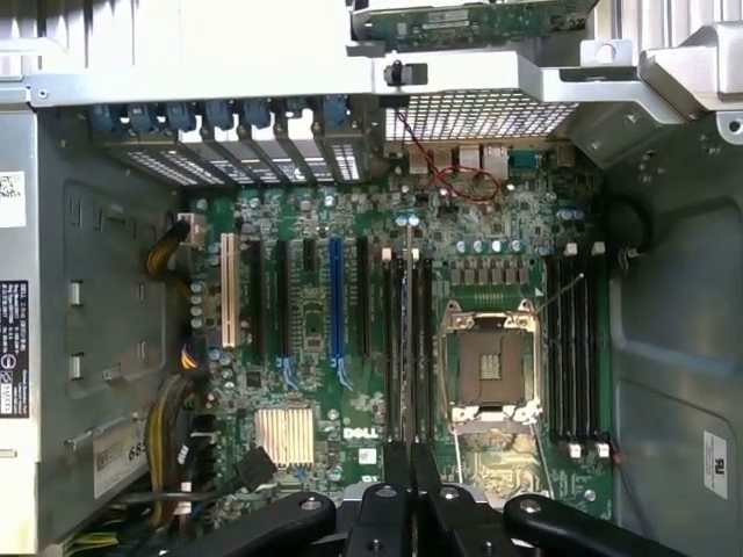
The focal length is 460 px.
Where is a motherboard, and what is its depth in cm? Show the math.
Pixel: (401, 308)
Edge pixels: (193, 348), (607, 329)
Span in the image = sqrt((607 - 193)**2 + (348 - 329)**2) = 414 px
True span ~ 31.4 cm
Depth = focal length * true span / span in the image = 460 * 31.4 / 414 = 34.9 cm
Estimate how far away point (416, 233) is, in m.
0.354
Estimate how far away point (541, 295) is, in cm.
35.0
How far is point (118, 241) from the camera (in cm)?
27.6
